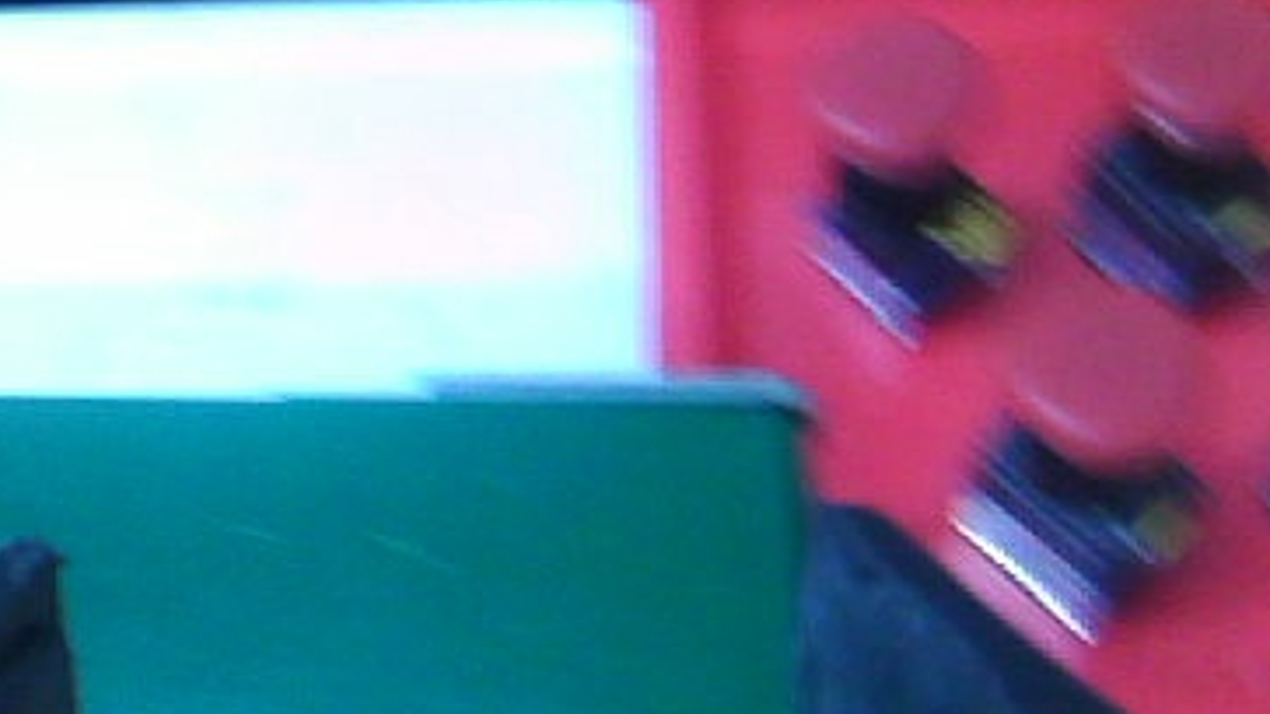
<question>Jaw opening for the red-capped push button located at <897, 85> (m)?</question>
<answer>About 0.031 meters.</answer>
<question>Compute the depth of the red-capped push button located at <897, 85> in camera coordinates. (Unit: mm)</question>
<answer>About 370 millimeters.</answer>
